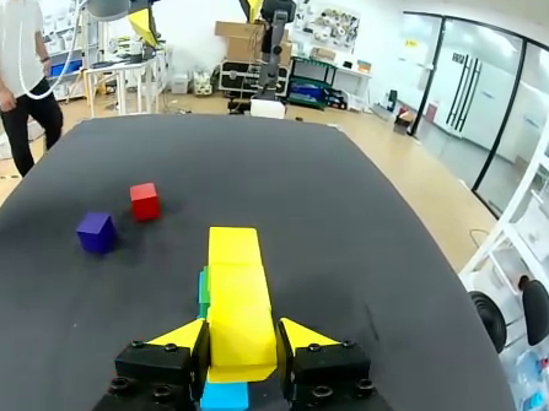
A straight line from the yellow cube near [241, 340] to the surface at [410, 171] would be 10 ft long.
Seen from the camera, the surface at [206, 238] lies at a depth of 1 ft.
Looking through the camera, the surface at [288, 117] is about 10 ft away.
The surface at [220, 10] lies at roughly 10 ft from the camera.
